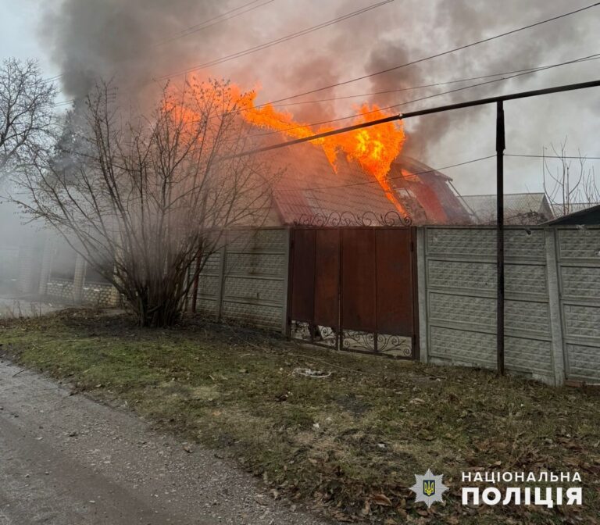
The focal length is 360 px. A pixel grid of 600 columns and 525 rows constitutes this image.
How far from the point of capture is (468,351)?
466cm

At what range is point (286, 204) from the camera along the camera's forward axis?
9.16m

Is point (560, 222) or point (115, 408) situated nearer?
point (115, 408)

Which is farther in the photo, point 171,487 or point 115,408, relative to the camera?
point 115,408

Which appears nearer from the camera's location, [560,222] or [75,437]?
[75,437]

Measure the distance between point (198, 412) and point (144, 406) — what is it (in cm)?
56

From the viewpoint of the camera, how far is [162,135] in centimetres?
650

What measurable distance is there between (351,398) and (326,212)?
7336 mm

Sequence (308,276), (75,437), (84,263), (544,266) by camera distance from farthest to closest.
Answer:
1. (84,263)
2. (308,276)
3. (544,266)
4. (75,437)

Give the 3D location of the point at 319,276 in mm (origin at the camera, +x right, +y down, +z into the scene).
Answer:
(330, 227, 6027)

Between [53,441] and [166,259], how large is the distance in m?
4.23

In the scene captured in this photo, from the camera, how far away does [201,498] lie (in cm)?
211

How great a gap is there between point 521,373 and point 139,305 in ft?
20.2

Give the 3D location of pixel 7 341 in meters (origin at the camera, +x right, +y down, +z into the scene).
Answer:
(-4.43, 1.20, 5.50)

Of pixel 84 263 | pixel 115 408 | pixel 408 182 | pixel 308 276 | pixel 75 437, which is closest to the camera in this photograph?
pixel 75 437

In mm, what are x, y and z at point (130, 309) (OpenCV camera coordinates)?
(-3469, 969, 7453)

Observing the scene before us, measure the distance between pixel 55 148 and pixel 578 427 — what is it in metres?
11.7

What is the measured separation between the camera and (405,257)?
515 cm

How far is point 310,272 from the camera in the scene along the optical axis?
616cm

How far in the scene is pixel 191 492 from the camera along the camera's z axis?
2.15 metres

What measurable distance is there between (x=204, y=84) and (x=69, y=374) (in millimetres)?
5542

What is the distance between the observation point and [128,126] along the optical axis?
709cm

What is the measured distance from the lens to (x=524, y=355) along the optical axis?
14.1ft
